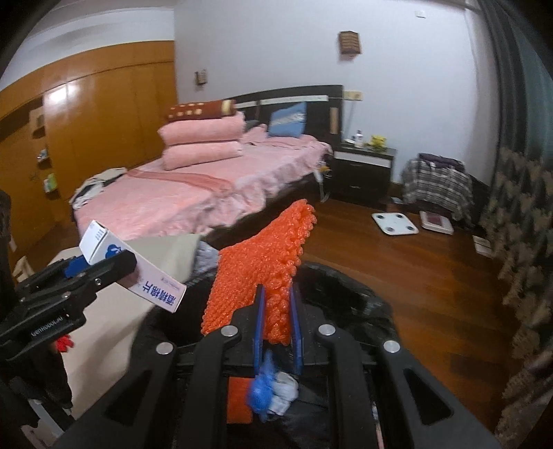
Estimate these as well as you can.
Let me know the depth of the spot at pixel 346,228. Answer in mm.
1406mm.
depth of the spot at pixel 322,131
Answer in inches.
71.9in.
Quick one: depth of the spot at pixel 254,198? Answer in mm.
1129mm.
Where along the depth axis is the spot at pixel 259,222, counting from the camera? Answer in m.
1.196m.
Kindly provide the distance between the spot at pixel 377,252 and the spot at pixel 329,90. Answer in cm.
153.8cm.
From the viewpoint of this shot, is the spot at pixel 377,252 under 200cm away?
Yes.
